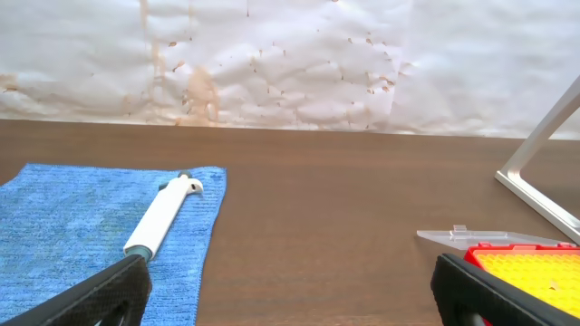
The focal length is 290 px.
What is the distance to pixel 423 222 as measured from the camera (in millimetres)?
387

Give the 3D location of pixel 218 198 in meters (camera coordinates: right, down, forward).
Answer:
(-0.087, 0.047, 0.395)

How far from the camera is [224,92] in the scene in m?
0.586

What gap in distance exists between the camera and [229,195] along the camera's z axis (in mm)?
410

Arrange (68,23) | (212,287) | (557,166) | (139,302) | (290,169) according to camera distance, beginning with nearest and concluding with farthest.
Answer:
1. (139,302)
2. (212,287)
3. (290,169)
4. (68,23)
5. (557,166)

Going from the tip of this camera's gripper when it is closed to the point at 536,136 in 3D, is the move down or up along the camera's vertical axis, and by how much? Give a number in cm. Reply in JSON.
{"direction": "up", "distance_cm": 7.6}

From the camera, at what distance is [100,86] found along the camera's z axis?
0.563 metres

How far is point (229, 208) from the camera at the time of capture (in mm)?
386

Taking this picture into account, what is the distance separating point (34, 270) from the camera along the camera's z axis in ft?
0.923

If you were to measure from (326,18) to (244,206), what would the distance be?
1.230 ft

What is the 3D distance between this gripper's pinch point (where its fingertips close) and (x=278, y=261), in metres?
0.229

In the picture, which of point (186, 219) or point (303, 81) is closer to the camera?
point (186, 219)

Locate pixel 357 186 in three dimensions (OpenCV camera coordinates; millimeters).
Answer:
(112, 35, 449)

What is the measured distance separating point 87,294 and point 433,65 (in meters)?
0.662

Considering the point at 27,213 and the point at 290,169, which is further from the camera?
the point at 290,169

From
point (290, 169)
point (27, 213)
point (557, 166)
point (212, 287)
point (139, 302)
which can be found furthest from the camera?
point (557, 166)

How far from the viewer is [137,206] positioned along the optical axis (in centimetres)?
37.2

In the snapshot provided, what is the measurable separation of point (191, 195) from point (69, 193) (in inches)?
6.28

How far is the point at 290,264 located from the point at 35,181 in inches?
14.58

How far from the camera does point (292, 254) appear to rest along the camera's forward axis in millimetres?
325

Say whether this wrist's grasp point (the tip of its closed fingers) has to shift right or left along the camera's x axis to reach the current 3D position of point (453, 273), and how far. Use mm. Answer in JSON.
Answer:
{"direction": "right", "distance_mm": 47}

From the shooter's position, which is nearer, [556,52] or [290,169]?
[290,169]

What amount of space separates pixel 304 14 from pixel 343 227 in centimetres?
38.7

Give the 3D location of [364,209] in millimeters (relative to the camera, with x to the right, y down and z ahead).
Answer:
(111, 63, 403)

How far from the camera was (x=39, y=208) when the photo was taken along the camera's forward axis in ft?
1.166

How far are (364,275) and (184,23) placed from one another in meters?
0.503

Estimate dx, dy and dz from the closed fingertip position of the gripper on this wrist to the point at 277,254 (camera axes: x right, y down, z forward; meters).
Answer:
(-0.007, 0.063, 0.227)
